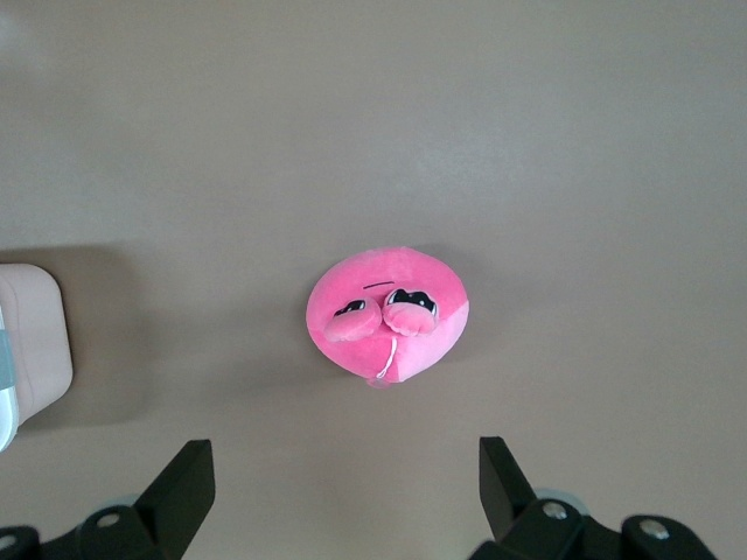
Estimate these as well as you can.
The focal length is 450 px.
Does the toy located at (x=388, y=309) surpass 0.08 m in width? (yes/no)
yes
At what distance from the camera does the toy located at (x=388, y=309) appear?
It's roughly 0.437 m from the lens.
